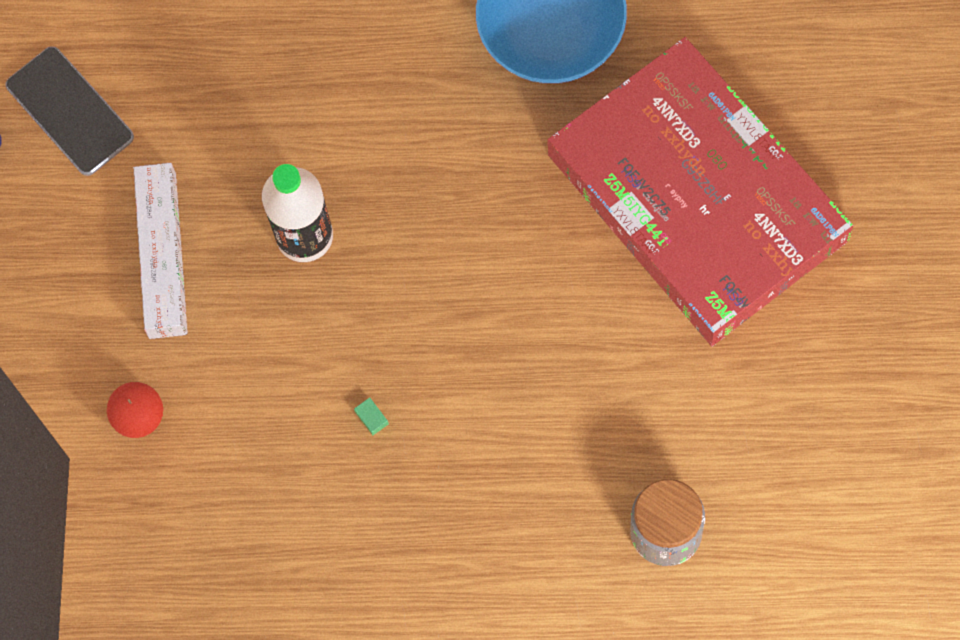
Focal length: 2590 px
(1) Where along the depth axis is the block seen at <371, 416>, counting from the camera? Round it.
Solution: approx. 291 centimetres
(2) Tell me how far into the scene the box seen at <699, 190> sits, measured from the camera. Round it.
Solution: approx. 294 centimetres
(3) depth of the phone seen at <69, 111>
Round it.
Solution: approx. 305 centimetres
